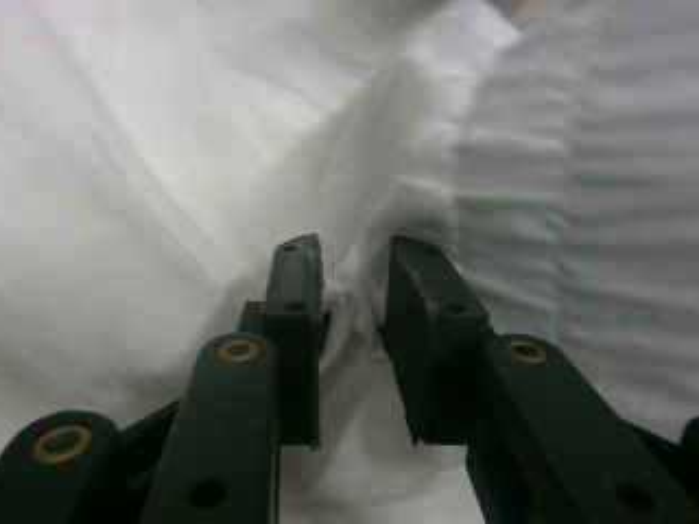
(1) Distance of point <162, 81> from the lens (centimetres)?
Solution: 17.0
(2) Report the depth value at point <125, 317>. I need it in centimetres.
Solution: 12.9
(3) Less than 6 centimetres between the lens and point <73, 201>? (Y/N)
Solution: N
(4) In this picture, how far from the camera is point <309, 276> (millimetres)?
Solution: 89
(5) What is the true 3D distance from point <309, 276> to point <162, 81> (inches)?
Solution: 4.9
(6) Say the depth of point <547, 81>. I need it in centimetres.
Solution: 10.7
